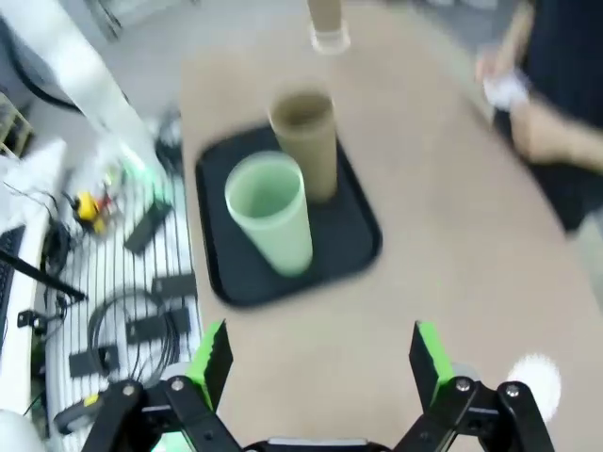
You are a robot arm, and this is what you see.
Q: please estimate depth for the spot at (22, 227)
Use centimeters.
A: Approximately 75.6 cm.
Q: Checking: how far is the spot at (315, 118) from my camera right now? Use centimeters.
A: I'd say 46.0 cm.
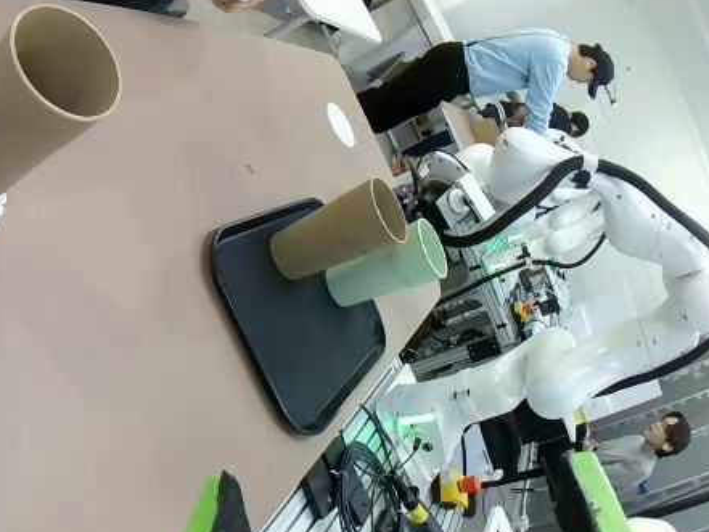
Q: please estimate depth for the spot at (103, 8)
Use centimeters.
A: Approximately 59.5 cm.
Q: Checking: how far is the spot at (188, 269) from my camera right now? Use centimeters.
A: I'd say 58.5 cm.
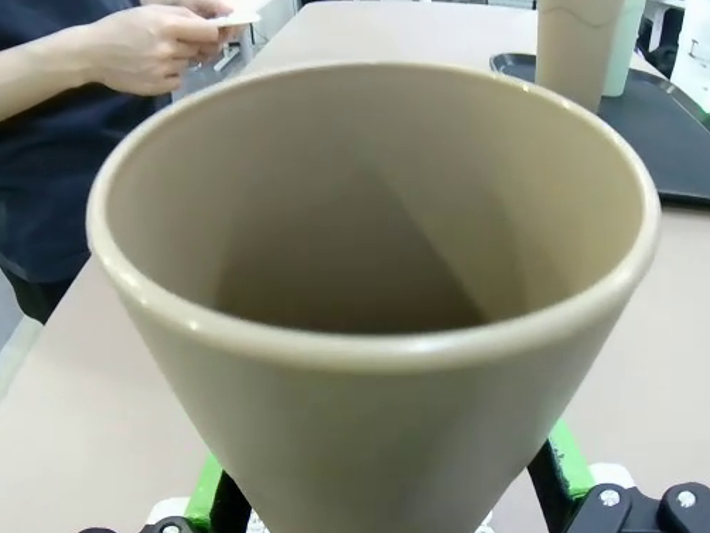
Q: please estimate depth for the spot at (111, 429)
Use centimeters.
A: Approximately 21.5 cm.
Q: Checking: how far is the spot at (279, 474) from my camera right now? Use centimeters.
A: I'd say 6.6 cm.
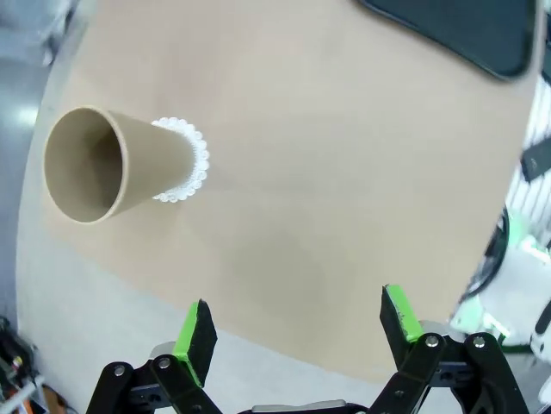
Q: please estimate depth for the spot at (266, 261)
Use centimeters.
A: Approximately 35.7 cm.
Q: Checking: how far is the spot at (359, 159) from my camera right now? Use centimeters.
A: I'd say 32.6 cm.
